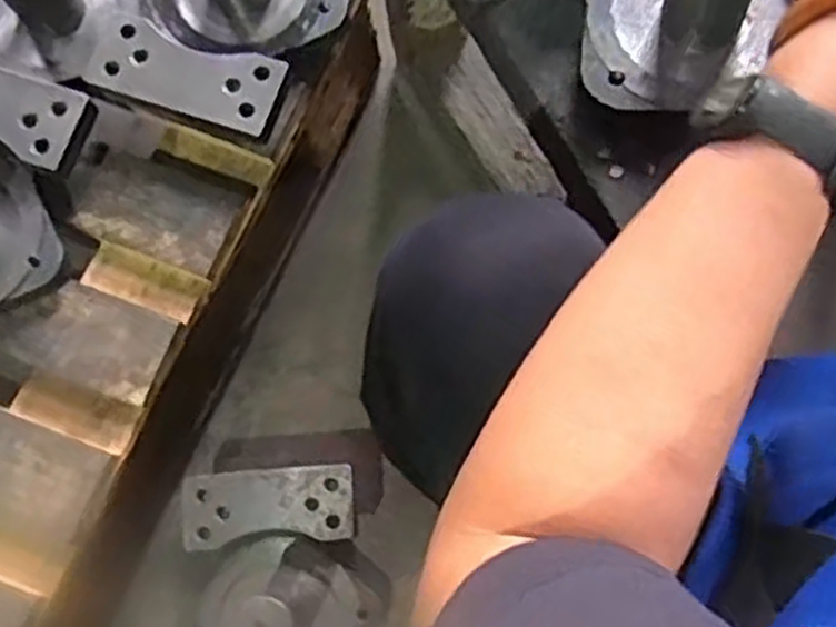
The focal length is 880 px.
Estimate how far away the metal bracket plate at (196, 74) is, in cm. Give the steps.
Endpoints: (94, 45), (279, 103)
Real size: about 14.9 cm
Size in the image = sqrt((279 - 94)^2 + (103 - 45)^2) = 194 px
Distance from the camera = focal length * real size / size in the image = 880 * 14.9 / 194 = 67.6 cm
